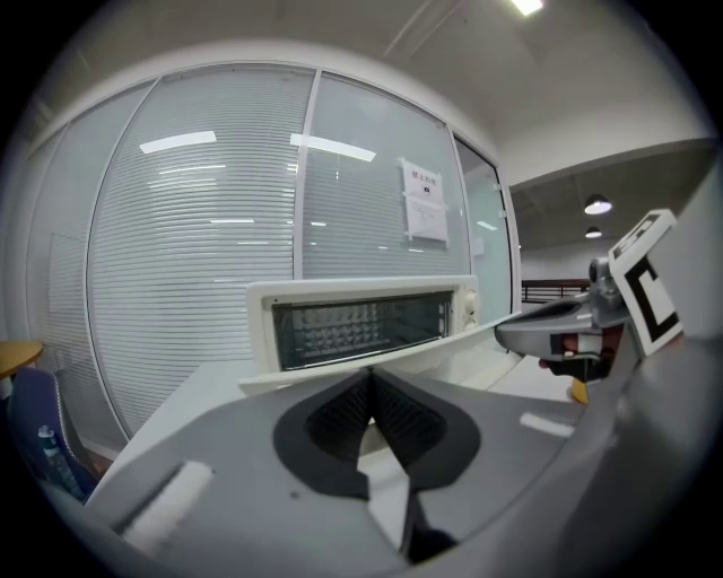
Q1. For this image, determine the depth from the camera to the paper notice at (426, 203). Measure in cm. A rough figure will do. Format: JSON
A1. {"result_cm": 88}

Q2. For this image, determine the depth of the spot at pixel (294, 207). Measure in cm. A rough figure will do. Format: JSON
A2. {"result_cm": 61}

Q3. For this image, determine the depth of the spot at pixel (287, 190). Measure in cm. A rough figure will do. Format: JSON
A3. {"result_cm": 60}

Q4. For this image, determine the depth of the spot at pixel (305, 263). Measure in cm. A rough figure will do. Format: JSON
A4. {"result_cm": 64}

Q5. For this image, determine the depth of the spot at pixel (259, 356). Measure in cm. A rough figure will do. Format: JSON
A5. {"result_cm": 18}

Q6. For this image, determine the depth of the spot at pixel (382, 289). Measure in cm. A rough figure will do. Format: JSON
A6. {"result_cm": 24}

